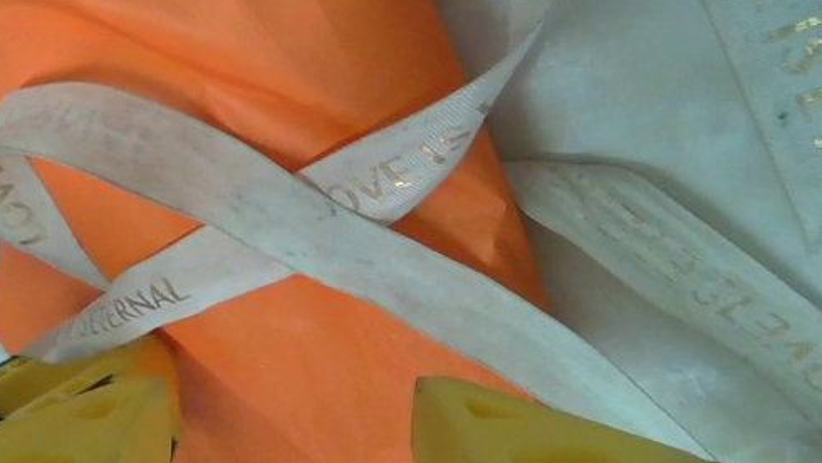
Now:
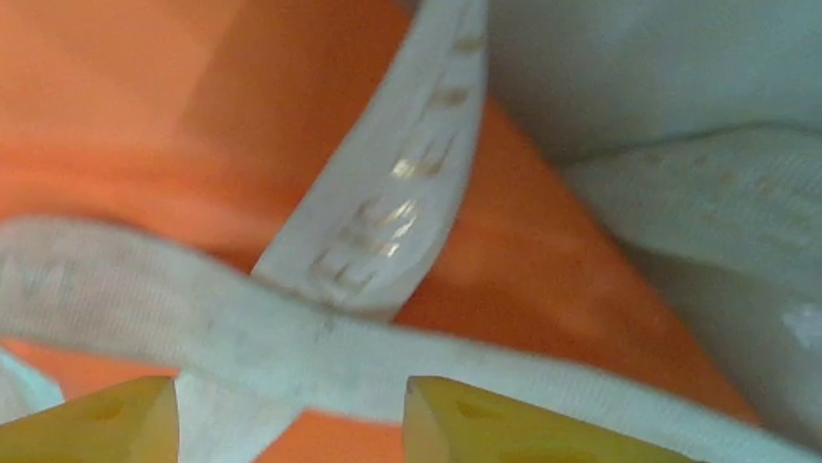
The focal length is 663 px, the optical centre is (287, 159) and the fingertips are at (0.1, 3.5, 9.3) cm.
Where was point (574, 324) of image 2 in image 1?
[485, 250]
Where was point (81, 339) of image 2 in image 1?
[140, 188]
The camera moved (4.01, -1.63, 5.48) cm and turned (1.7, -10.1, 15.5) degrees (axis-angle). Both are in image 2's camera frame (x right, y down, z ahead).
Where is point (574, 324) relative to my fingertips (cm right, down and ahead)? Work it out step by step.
Match in image 1: (485, 250)
Lens distortion: small
Without the rotation = (485, 250) rotated by (-1.7, 10.1, -15.5) degrees = (642, 200)
Parallax in y = 200 - 324 = -124 px
Pixels from centre = 200 - 159 = 41 px
Depth = (focal length * move down - pixels from centre * move ahead) / parallax = (663 * (-1.63) - 41 * 5.48) / (-124) = (-1080.69 - 224.68) / (-124) = -1305.37 / (-124) = 10.5 cm
Right of the camera = (x - centre x) * depth / focal length = (574 - 287) * 10.5 / 663 = 4.5 cm
Down from the camera = (y - centre y) * depth / focal length = (324 - 159) * 10.5 / 663 = 2.6 cm
Offset = (right, down, depth) - fingertips = (4.5, 2.6, 10.5) - (0.1, 3.5, 9.3) = (4.4, -0.9, 1.2) cm
Is that point where the fingertips would close? maybe
